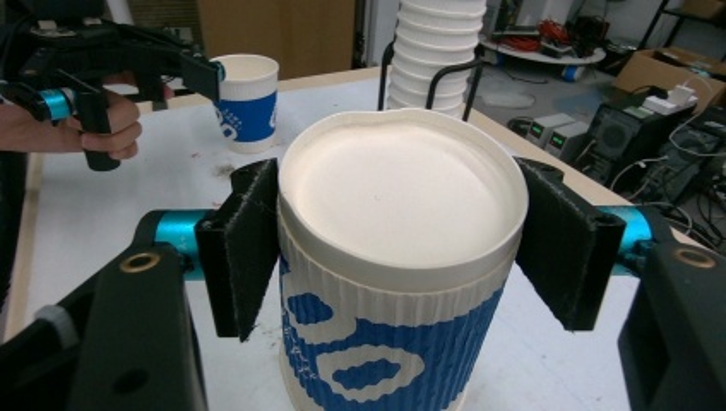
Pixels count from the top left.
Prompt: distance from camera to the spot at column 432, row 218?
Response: 86 mm

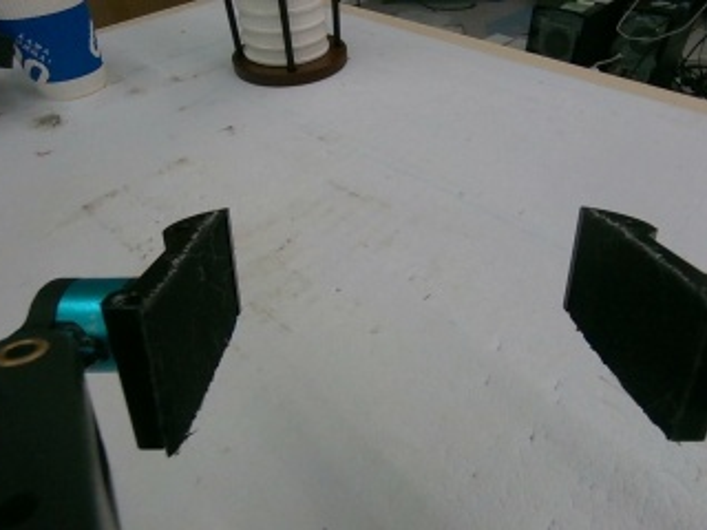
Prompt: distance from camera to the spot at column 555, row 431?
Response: 183 mm

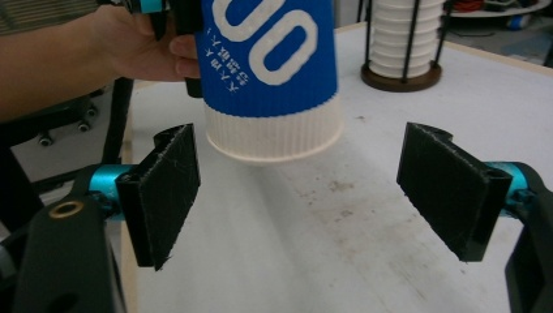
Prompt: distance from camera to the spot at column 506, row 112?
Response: 303 mm

